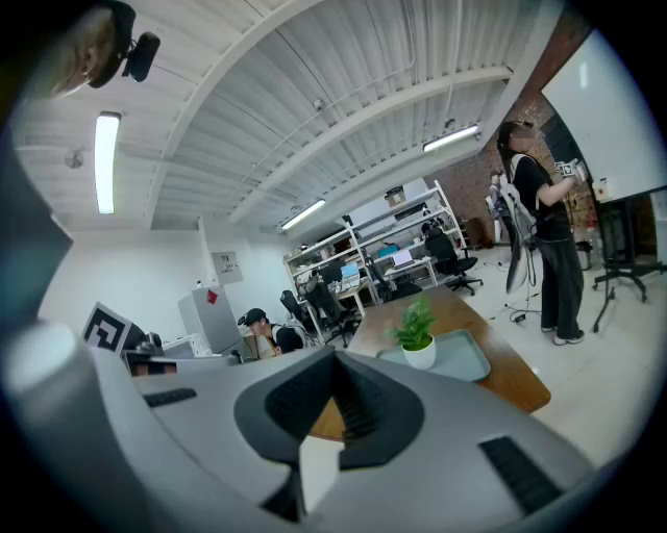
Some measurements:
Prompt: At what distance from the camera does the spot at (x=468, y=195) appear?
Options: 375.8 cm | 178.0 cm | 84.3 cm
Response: 375.8 cm

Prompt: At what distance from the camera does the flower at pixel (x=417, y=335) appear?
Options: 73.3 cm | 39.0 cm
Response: 39.0 cm

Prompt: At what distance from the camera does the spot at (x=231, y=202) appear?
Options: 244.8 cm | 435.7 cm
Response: 244.8 cm

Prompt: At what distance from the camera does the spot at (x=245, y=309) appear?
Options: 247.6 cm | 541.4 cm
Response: 247.6 cm

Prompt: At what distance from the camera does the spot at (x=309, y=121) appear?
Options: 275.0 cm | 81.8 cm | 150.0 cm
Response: 150.0 cm

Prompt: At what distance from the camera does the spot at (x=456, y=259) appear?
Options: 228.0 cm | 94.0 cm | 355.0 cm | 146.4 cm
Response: 228.0 cm

